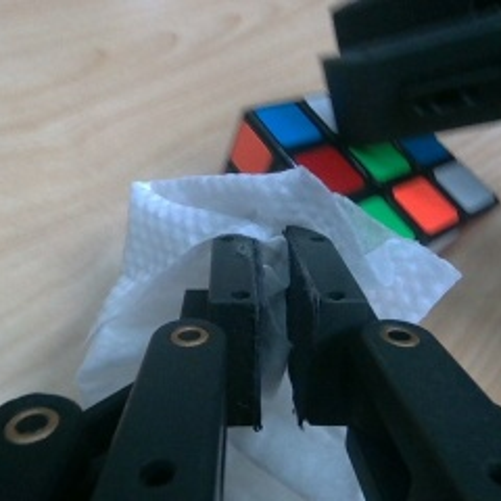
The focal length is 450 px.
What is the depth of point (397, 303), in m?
0.105
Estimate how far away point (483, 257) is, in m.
0.196
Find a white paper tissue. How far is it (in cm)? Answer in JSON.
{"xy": [289, 464], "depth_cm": 8.4}
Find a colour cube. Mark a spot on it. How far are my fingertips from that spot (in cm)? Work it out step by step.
Where the fingertips would meet: at (264, 281), depth ≈ 11.4 cm
Colour cube: at (401, 176), depth ≈ 14.2 cm
Forward = object depth - fingertip depth = 14.2 - 11.4 = 2.8 cm
Right of the fingertips ≈ 4.6 cm
Down from the fingertips ≈ -3.1 cm
Straight-line distance = √(forward² + right² + down²) = √(2.8² + 4.6² + (-3.1)²) = 6.2 cm
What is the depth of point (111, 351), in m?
0.092
